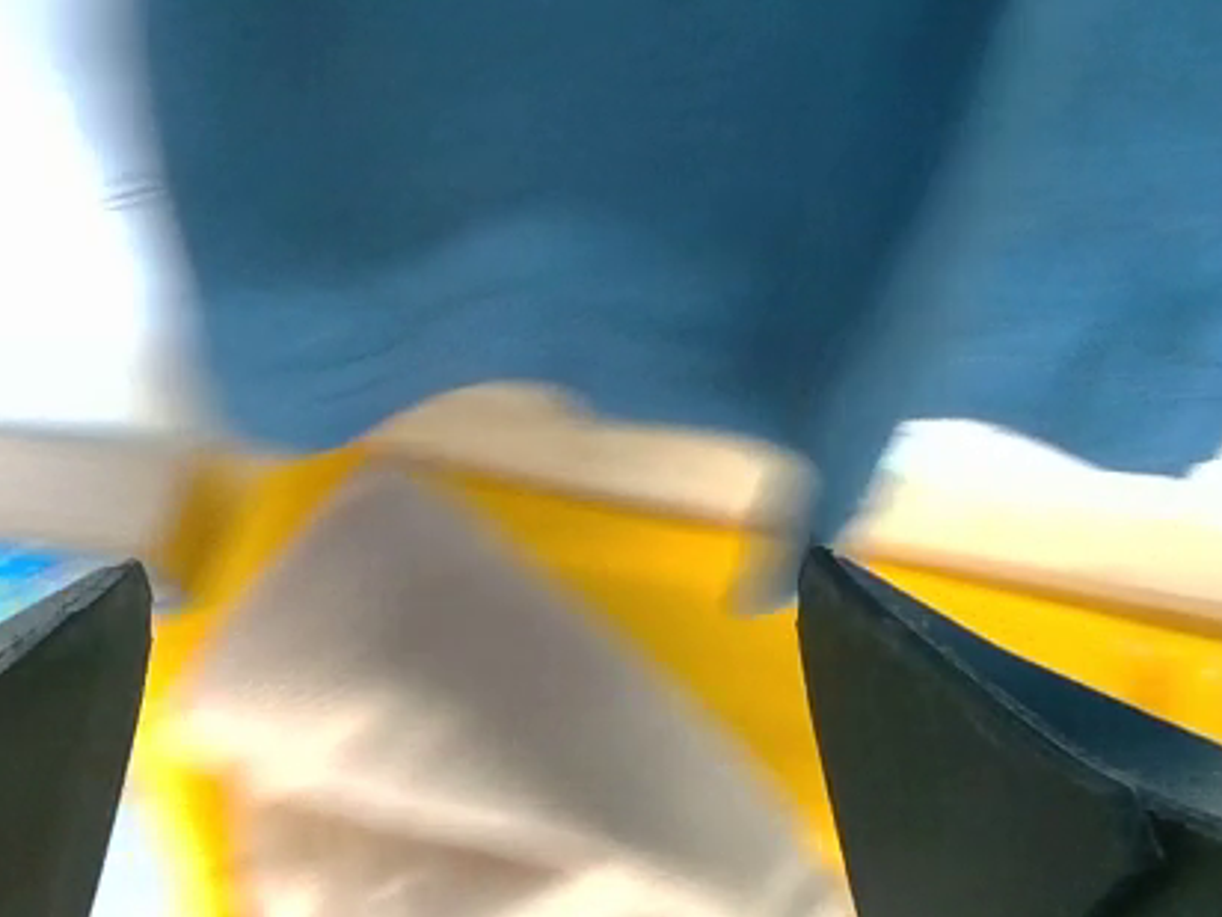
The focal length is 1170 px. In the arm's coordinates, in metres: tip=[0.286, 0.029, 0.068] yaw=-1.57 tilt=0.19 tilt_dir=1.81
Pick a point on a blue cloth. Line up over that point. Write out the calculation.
Blue cloth: at (805, 81)
Going straight down, the gripper lands at: (532, 288)
Error right in the image ≈ 0.033 m
Error up in the image ≈ 0.038 m
Image right, in the arm's axes = (cos(yaw), sin(yaw)) = (cos(-1.57), sin(-1.57)) = (0.001, -1.000)
Image up, in the arm's axes = (-sin(yaw), cos(yaw)) = (1.000, 0.001)
Move = error right × image right + error up × image up = 0.033 × (0.001, -1.000) + 0.038 × (1.000, 0.001) = (0.038, -0.033) m
Target = tip + move = (0.286, 0.029) + (0.038, -0.033) = (0.324, -0.004) m
Length of the move = √(0.038² + (-0.033)²) = 0.050 m
Lined up before moving (within 0.02 m)? 0.050 ≥ 0.02, so no
